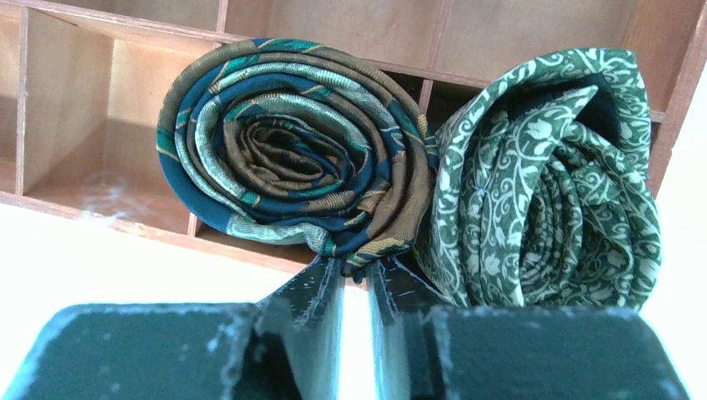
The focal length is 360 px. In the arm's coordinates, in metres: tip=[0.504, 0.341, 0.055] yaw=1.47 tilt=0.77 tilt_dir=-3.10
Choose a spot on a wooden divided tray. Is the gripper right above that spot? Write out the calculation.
Wooden divided tray: at (75, 92)
Where the gripper would land: (354, 243)
Offset right in the picture ~ -0.139 m
Offset up in the picture ~ 0.068 m
Picture right, in the arm's axes = (cos(yaw), sin(yaw)) = (cos(1.47), sin(1.47)) = (0.101, 0.995)
Picture up, in the arm's axes = (-sin(yaw), cos(yaw)) = (-0.995, 0.101)
Move = offset right * picture right + offset up * picture up = -0.139 * (0.101, 0.995) + 0.068 * (-0.995, 0.101) = (-0.082, -0.131) m
New position = tip + move = (0.504, 0.341) + (-0.082, -0.131) = (0.422, 0.210) m
Distance to move = sqrt((-0.082)**2 + (-0.131)**2) = 0.155 m
Lined up (within 0.02 m)? 0.155 >= 0.02, so no
